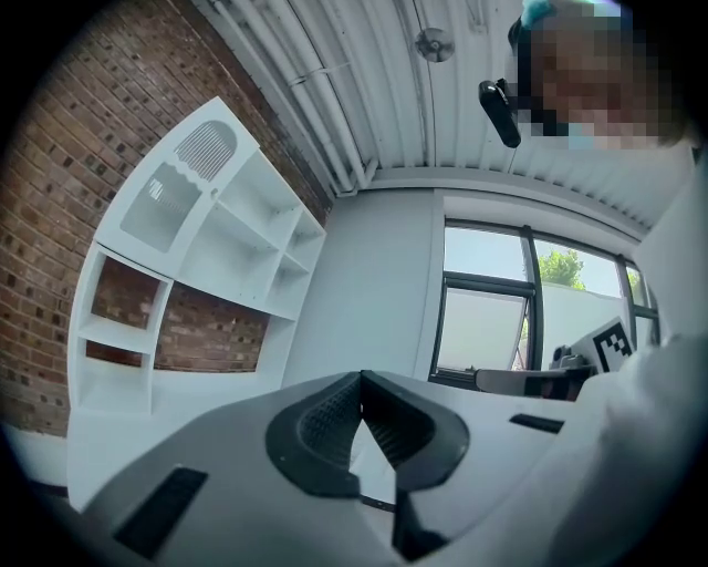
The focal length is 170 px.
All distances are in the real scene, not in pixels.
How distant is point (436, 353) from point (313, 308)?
3.365ft

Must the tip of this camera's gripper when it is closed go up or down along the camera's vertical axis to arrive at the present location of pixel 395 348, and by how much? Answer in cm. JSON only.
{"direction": "down", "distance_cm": 36.3}

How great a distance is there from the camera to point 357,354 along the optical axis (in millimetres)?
1083

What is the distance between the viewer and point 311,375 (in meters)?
1.127

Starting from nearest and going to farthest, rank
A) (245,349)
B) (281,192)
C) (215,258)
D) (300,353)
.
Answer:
(215,258) < (281,192) < (245,349) < (300,353)

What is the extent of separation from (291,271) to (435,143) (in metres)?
1.590

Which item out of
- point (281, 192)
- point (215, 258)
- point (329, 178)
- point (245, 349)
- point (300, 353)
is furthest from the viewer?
point (329, 178)

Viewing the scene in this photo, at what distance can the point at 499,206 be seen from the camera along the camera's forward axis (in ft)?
3.793

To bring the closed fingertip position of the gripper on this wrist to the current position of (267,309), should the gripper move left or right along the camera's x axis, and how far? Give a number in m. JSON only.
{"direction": "left", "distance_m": 0.438}

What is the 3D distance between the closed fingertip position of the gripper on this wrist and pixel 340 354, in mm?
1110

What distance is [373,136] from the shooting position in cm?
121.2

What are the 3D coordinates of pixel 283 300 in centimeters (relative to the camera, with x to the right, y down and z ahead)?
(-46.2, 10.9, 102.3)

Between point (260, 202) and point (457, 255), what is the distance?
163.8 centimetres

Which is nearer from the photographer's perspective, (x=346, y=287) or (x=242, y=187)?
(x=242, y=187)

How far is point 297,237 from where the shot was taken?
1185mm

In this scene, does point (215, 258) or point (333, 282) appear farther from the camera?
point (333, 282)

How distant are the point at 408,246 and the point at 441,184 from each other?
711 mm

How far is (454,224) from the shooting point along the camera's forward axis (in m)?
1.489

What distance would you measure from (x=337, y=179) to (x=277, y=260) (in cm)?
105.4

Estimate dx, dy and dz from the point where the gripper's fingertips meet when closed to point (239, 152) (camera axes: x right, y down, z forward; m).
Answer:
(-0.464, -0.571, 0.365)

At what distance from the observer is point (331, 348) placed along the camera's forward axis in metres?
1.157

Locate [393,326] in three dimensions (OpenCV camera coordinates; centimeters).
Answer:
(25.0, 28.2, 107.9)

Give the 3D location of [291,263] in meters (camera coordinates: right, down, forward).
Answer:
(-0.373, -0.121, 0.933)

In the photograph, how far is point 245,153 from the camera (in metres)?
0.497

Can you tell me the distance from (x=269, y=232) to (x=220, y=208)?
38.5 cm

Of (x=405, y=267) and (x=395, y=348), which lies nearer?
(x=395, y=348)

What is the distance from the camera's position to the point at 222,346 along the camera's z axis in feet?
2.603
